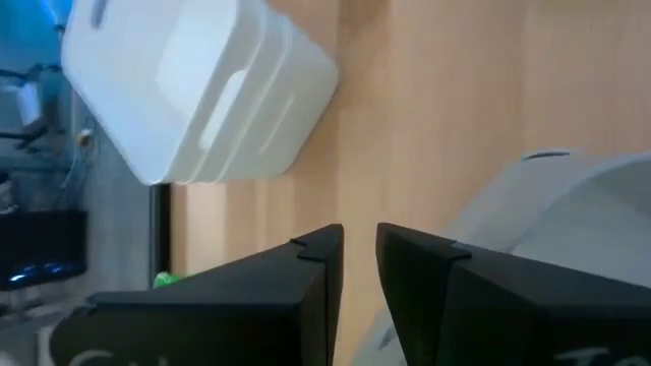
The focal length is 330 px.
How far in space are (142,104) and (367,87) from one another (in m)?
0.17

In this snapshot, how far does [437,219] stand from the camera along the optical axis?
0.807ft

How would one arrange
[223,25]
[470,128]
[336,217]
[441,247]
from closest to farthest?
[441,247] < [223,25] < [470,128] < [336,217]

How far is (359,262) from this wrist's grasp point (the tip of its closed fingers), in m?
0.18

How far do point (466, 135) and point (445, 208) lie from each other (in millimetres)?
55

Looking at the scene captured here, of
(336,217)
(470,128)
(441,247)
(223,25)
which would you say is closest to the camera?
(441,247)

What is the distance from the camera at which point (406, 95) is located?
10.24 inches

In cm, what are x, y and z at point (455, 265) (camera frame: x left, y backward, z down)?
(-2.5, -6.4, 1.6)

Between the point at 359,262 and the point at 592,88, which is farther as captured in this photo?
the point at 359,262

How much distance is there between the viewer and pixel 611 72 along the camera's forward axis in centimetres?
20.2

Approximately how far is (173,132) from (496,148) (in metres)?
0.22

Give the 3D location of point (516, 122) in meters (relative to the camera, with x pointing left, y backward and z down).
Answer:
(-0.128, -0.223, -0.043)

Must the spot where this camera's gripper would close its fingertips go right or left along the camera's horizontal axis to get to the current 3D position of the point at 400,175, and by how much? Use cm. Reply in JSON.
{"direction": "right", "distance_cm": 4.7}

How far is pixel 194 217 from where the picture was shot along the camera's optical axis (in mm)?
381

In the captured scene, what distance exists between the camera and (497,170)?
0.23m

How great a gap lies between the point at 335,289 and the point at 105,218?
227.6 cm

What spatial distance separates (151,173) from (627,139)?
0.30 m

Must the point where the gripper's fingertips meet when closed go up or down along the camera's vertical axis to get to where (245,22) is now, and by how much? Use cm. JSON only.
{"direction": "up", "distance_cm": 11.7}

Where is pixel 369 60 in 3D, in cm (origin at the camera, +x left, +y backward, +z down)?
(-3.5, -27.6, -10.5)

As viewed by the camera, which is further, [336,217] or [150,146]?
[336,217]

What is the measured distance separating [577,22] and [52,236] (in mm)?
3026

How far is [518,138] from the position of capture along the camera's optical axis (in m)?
0.22

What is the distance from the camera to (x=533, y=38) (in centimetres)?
22.1

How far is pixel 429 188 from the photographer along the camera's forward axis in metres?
0.25

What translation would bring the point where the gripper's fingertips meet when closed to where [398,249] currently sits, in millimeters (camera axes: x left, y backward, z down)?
(-9, 22, -2)

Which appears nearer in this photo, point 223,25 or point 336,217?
point 223,25

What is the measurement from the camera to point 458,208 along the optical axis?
0.24 m
